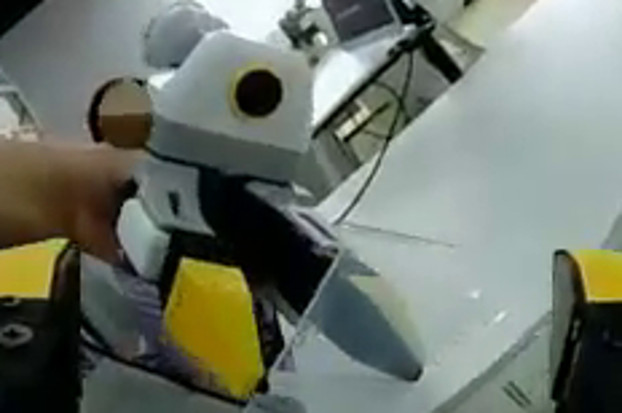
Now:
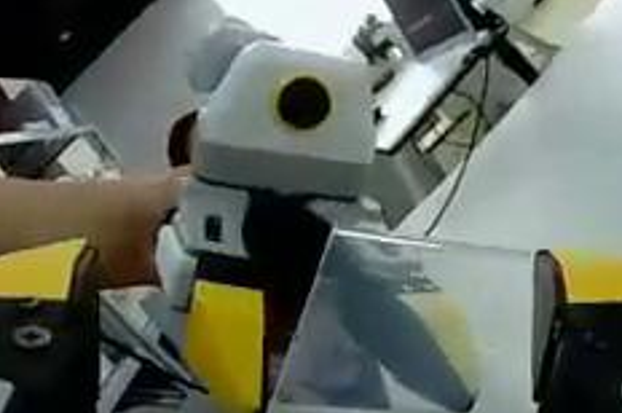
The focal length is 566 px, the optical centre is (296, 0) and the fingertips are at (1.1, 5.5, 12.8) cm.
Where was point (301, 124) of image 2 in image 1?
[254, 112]
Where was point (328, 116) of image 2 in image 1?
[278, 107]
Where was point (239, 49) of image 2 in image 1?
[200, 36]
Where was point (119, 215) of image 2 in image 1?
[44, 178]
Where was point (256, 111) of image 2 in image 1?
[213, 96]
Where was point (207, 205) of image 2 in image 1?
[166, 181]
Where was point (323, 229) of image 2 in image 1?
[272, 211]
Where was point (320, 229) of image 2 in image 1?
[269, 211]
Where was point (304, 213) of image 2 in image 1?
[246, 193]
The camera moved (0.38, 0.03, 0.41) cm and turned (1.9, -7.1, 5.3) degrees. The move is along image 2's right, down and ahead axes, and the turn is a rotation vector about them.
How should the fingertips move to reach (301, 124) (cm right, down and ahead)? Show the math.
In image 1: (254, 112)
Lens distortion: too large to triangulate
Depth by eye: about 23.2 cm
Right of the camera = (x - centre x) * depth / focal length = (301 - 296) * 23.2 / 566 = 0.2 cm
Down from the camera = (y - centre y) * depth / focal length = (124 - 0) * 23.2 / 566 = 5.1 cm
Offset = (right, down, depth) - fingertips = (0.2, 5.1, 23.2) - (1.1, 5.5, 12.8) = (-0.9, -0.4, 10.4) cm
Between the fingers? no
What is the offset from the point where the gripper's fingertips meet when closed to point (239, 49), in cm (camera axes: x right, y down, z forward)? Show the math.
In image 1: (200, 36)
Lens distortion: too large to triangulate
Depth by eye: about 24.9 cm
Right of the camera = (x - centre x) * depth / focal length = (239 - 296) * 24.9 / 566 = -2.5 cm
Down from the camera = (y - centre y) * depth / focal length = (49 - 0) * 24.9 / 566 = 2.2 cm
Offset = (right, down, depth) - fingertips = (-2.5, 2.2, 24.9) - (1.1, 5.5, 12.8) = (-3.6, -3.3, 12.1) cm
Between the fingers? no
